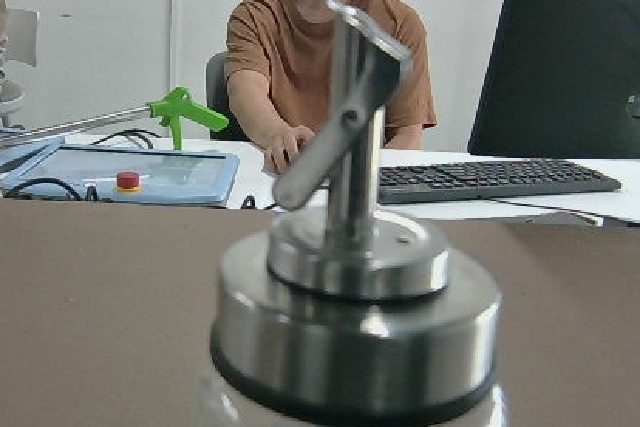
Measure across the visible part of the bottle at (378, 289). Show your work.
Physical size ≈ 4.6 cm
Edge pixels: (220, 282), (500, 295)
Apparent size = √((500 − 220)² + (295 − 282)²) = 280 px
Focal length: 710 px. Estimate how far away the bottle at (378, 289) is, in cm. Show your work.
Distance from the camera = focal length × physical size / apparent size = 710 × 4.6 / 280 = 11.7 cm
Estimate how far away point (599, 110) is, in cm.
78.5
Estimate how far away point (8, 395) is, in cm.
36.5
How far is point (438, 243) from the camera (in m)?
0.120
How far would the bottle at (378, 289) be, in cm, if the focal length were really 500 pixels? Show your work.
Distance from the camera = focal length × physical size / apparent size = 500 × 4.6 / 280 = 8.2 cm
